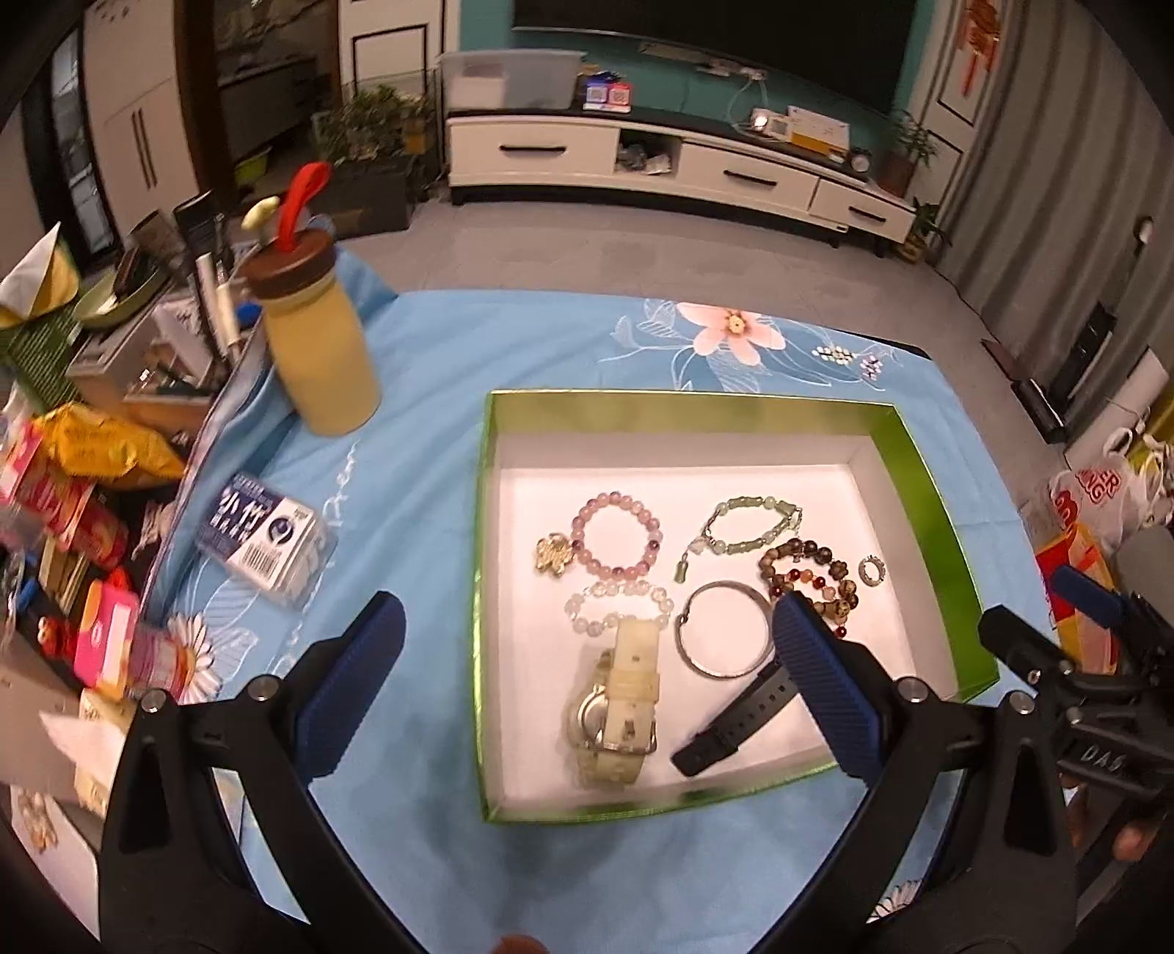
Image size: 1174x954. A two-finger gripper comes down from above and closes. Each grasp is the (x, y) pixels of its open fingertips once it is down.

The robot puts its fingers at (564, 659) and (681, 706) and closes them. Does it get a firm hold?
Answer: Yes

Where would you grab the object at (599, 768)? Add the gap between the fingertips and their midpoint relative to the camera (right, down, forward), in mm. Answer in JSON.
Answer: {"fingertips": [[569, 693], [668, 698]], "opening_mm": 47, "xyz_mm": [15, 107, 189]}

